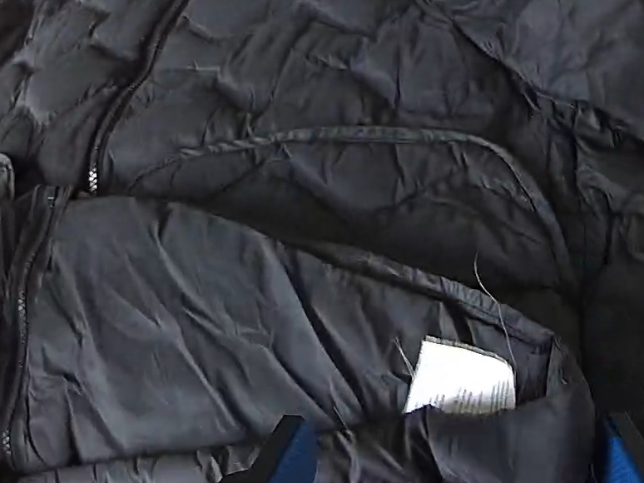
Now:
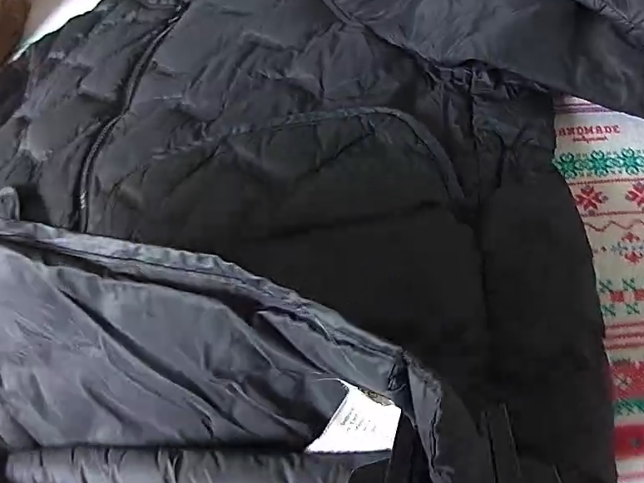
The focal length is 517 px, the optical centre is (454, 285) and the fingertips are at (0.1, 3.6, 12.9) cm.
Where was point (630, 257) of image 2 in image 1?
out of view
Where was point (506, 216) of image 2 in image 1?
[612, 301]
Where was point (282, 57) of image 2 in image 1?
[348, 42]
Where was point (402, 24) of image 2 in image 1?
[499, 31]
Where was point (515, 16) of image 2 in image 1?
[636, 54]
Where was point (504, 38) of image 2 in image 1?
[624, 80]
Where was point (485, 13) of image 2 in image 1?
[602, 43]
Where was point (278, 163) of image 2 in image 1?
[349, 190]
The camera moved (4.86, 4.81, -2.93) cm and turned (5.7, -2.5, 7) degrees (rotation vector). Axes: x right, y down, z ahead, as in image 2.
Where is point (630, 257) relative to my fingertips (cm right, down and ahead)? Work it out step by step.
Same point in image 1: out of view, so can't triangulate
Estimated depth ≈ 22.7 cm
Right of the camera ≈ 8.1 cm
Down from the camera ≈ -1.3 cm
Offset = (right, down, depth) − fingertips = (8.1, -1.3, 22.7) − (0.1, 3.6, 12.9) = (8.0, -4.9, 9.8) cm
Would closing now pinch that exact spot? no
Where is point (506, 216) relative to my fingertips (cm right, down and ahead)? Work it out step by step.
Same point in image 1: (612, 301)
Lens distortion: small
Corrected for the turn = (612, 301) rotated by (-5.7, 2.5, -7) degrees = (642, 332)
Shift in x = 642 − 506 = 136 px
Pixels from centre = 642 − 454 = 188 px
Depth = (focal length × move right − pixels from centre × move ahead) ÷ shift = (517 × 4.86 − 188 × (-2.93)) ÷ 136 = (2512.62 − (-550.84)) ÷ 136 = 3063.46 ÷ 136 = 22.5 cm
Right of the camera = (x − centre x) × depth ÷ focal length = (506 − 454) × 22.5 ÷ 517 = 2.3 cm
Down from the camera = (y − centre y) × depth ÷ focal length = (216 − 285) × 22.5 ÷ 517 = -3.0 cm
Offset = (right, down, depth) − fingertips = (2.3, -3.0, 22.5) − (0.1, 3.6, 12.9) = (2.2, -6.6, 9.6) cm
Would closing now pinch that exact spot? no
